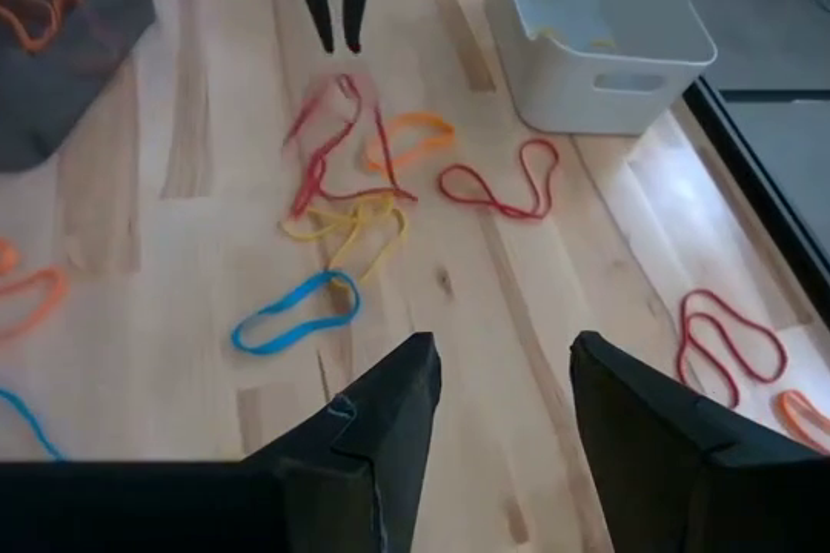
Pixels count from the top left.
### What is the fingertip distance to the white basket seen at x=606, y=59? Give it in mm. Digits only.
294

